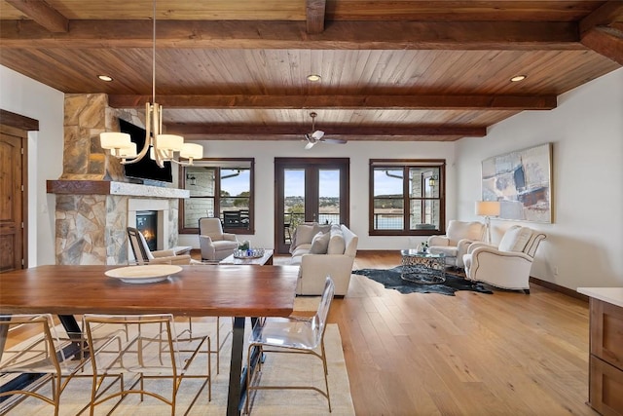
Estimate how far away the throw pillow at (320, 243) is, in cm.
451.6
